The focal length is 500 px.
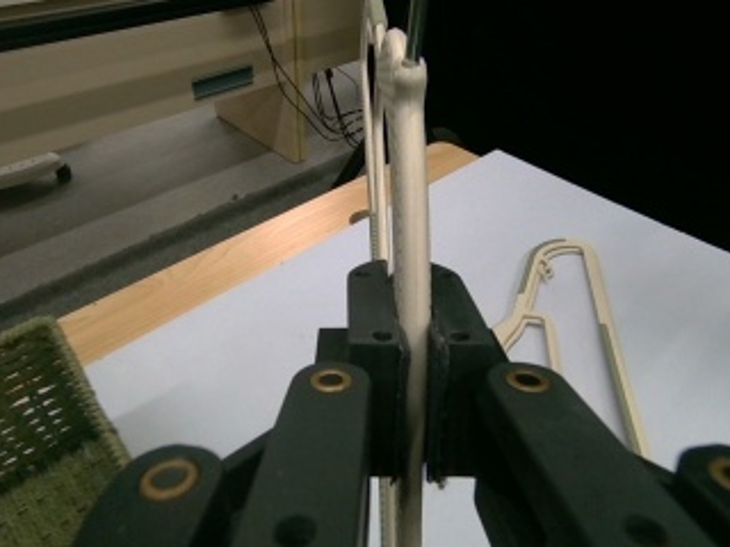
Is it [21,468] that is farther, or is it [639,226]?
[639,226]

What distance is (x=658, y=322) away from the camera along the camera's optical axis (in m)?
0.49

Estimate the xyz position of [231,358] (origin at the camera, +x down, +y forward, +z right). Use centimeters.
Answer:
(7.6, 43.4, -11.8)

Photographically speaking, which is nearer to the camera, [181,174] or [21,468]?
[21,468]

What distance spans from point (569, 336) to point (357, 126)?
1.76 m

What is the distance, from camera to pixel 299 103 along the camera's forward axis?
174.8 cm

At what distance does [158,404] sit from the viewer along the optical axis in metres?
0.40

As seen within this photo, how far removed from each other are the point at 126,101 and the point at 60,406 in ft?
4.08

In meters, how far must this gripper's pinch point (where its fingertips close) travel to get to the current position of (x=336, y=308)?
0.38

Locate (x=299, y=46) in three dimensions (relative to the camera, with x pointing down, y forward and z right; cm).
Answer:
(-75.1, 162.7, -21.6)

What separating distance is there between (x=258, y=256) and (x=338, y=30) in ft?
4.59

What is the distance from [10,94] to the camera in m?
1.15

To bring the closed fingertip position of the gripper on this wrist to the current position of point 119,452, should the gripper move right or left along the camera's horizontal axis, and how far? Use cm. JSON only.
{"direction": "left", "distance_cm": 12.9}

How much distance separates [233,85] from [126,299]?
1227 mm

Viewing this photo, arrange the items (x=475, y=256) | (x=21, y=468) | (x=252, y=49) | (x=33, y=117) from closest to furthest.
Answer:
(x=21, y=468) → (x=475, y=256) → (x=33, y=117) → (x=252, y=49)

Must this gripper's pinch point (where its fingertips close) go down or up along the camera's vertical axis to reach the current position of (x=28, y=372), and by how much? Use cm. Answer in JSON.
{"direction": "down", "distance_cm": 5.7}

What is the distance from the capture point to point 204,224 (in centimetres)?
158.3

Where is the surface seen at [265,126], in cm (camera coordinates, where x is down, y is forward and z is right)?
(-57.6, 192.4, -39.0)

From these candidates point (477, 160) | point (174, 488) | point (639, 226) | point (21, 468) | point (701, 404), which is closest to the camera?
point (174, 488)

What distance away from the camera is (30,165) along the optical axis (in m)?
1.60

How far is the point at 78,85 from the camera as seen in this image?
1.24 metres

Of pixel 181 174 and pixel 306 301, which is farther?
pixel 181 174

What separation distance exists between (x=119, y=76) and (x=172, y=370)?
1.18 m

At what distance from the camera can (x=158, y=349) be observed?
438 mm

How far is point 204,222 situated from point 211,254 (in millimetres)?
1087

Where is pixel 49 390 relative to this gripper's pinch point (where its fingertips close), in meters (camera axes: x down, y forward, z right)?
(0.073, 0.214, -0.221)

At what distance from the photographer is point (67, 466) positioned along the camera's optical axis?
1.143 ft
